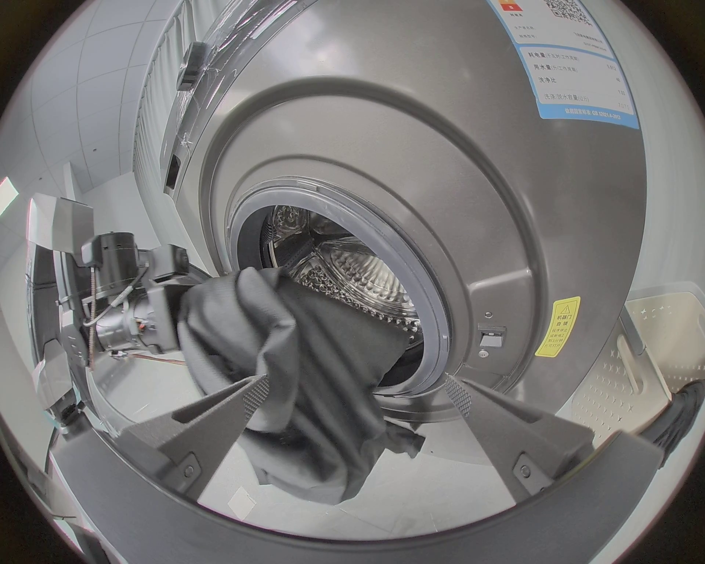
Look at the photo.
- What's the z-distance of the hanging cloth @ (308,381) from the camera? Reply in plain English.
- The hanging cloth @ (308,381) sits 0.144 metres from the camera.
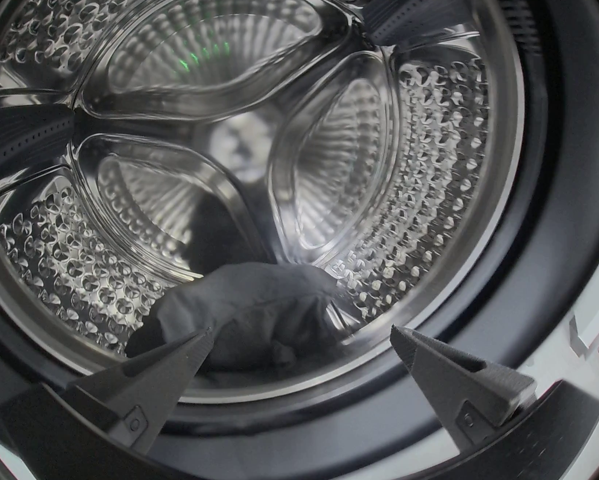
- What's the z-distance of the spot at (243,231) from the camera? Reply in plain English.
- The spot at (243,231) sits 0.291 metres from the camera.
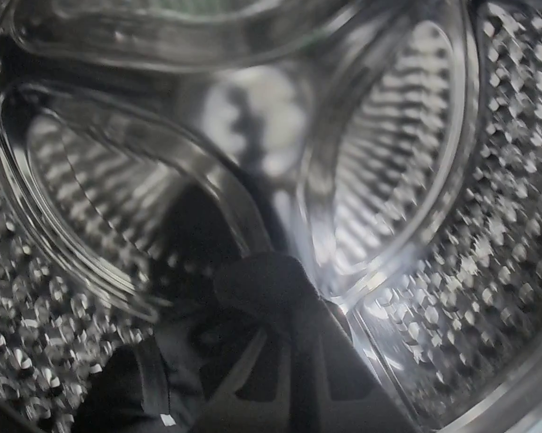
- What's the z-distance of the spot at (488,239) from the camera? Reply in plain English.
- The spot at (488,239) sits 0.185 metres from the camera.
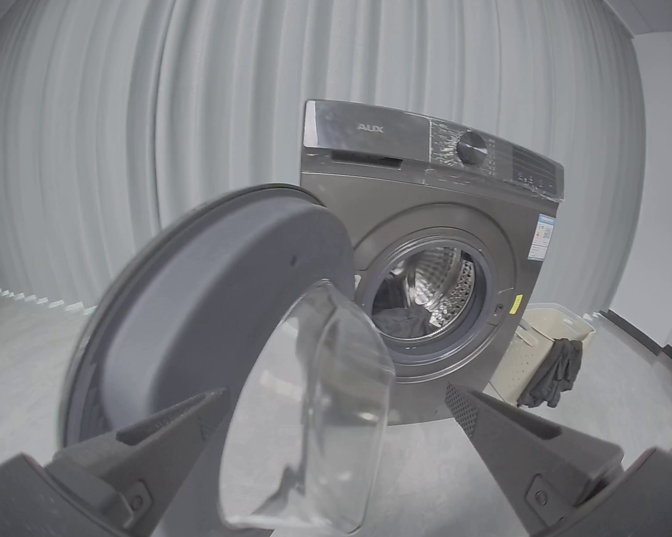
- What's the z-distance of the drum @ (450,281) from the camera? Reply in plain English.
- The drum @ (450,281) sits 0.685 metres from the camera.
